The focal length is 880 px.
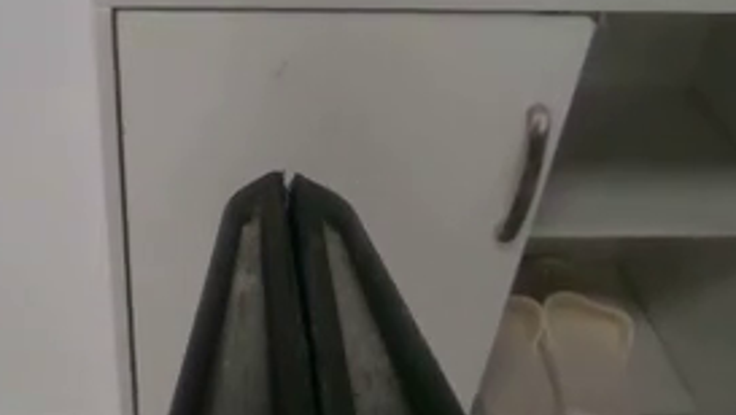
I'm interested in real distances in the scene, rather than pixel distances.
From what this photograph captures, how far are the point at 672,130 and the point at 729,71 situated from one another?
2.60 inches

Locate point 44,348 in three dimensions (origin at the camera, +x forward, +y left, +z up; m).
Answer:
(0.919, 0.353, -0.155)

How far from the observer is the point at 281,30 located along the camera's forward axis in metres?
0.435

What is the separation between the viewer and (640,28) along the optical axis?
31.94 inches

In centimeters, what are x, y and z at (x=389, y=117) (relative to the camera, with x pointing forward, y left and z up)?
(47.9, -0.9, 4.7)

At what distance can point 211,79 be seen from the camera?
1.453 ft

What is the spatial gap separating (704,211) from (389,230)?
0.292 meters

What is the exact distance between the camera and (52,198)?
2.622 ft

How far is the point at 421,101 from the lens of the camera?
0.477m

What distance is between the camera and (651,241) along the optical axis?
90.9 centimetres

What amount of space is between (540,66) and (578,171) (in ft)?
0.837

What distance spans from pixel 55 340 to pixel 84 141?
0.874ft

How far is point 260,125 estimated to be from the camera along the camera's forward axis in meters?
0.466

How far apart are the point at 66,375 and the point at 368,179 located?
599mm

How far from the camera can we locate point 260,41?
17.19 inches

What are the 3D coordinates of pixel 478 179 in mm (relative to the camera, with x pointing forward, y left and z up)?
(516, -59, 15)

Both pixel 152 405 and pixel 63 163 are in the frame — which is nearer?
pixel 152 405

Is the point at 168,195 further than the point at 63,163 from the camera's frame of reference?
No

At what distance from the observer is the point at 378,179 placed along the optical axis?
503mm

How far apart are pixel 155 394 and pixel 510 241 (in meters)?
0.250
